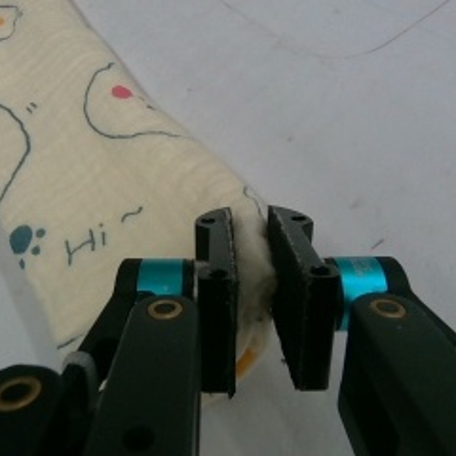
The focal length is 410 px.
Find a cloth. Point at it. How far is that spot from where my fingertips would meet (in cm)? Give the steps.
Where the fingertips would meet: at (239, 251), depth ≈ 11.2 cm
Cloth: at (99, 175), depth ≈ 15.4 cm
Forward = object depth − fingertip depth = 15.4 − 11.2 = 4.2 cm
Right of the fingertips ≈ -4.9 cm
Down from the fingertips ≈ -2.6 cm
Total distance = √(forward² + right² + down²) = √(4.2² + (-4.9)² + (-2.6)²) = 7.0 cm
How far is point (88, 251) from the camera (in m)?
0.135
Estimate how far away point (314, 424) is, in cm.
10.7
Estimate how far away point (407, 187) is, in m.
0.129
